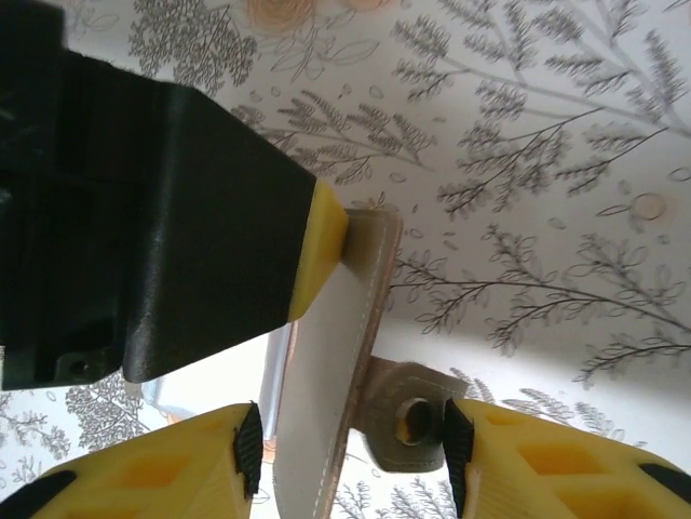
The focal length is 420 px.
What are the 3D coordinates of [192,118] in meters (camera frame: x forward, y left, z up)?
(0.075, 0.028, 0.025)

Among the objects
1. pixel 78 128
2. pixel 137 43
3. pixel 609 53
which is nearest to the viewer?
pixel 78 128

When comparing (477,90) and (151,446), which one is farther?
(477,90)

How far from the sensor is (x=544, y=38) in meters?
0.150

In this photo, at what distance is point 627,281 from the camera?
0.141 m

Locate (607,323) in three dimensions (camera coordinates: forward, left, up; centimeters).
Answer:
(14.2, -8.8, -2.2)

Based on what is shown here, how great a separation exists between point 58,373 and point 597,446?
3.83 inches

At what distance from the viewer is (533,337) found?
0.494 ft

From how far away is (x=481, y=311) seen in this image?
0.157m

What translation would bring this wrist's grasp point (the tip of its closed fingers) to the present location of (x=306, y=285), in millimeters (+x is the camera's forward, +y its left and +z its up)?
(8, 11, 29)

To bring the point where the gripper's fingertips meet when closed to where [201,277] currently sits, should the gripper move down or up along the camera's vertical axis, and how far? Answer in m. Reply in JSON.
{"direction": "up", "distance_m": 0.032}

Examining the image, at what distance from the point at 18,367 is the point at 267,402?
0.375ft

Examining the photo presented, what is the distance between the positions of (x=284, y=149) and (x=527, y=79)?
101mm

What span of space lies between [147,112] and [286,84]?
4.82 inches

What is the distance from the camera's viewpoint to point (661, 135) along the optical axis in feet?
0.452

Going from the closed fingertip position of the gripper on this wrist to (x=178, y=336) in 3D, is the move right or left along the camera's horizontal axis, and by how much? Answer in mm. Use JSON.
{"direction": "left", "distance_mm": 36}

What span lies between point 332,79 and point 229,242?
120 millimetres

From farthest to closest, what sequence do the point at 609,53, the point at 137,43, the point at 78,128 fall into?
the point at 137,43
the point at 609,53
the point at 78,128

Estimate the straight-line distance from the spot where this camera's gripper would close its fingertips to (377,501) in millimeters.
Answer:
99

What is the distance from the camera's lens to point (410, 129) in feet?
0.549

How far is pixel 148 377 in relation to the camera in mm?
85

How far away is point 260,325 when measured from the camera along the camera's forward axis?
9.7 centimetres

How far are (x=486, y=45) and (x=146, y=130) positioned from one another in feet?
0.436

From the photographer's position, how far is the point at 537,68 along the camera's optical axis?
15.1 cm

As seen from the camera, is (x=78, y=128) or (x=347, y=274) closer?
(x=78, y=128)

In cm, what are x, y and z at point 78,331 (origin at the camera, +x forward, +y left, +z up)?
(8.1, 5.3, -1.4)

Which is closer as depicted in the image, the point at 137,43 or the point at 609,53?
the point at 609,53
